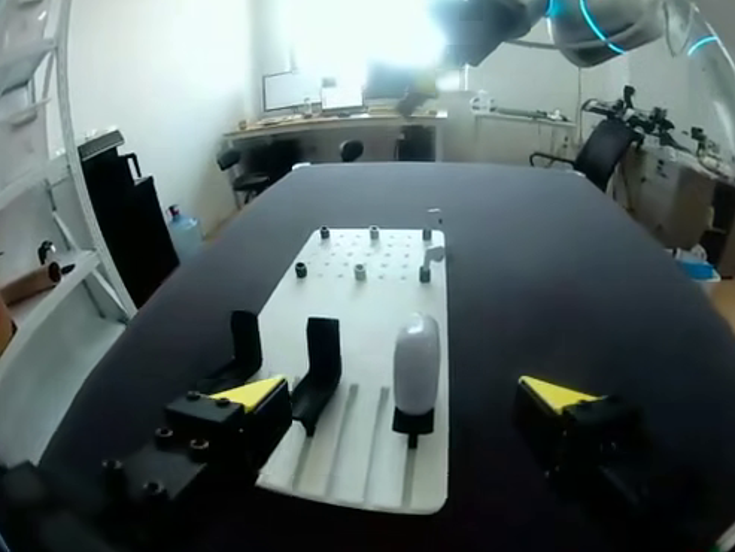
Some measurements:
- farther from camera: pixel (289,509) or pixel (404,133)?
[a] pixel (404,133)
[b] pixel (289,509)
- a
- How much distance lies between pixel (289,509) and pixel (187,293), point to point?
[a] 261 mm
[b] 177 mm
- a
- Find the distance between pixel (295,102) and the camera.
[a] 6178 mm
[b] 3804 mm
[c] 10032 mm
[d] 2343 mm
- d
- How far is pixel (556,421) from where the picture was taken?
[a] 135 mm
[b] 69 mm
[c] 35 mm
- b
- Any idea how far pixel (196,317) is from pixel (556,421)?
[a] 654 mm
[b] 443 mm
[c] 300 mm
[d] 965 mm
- c
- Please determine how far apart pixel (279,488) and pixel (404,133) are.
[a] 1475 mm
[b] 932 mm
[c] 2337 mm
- c
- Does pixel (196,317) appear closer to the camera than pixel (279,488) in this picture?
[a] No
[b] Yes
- a
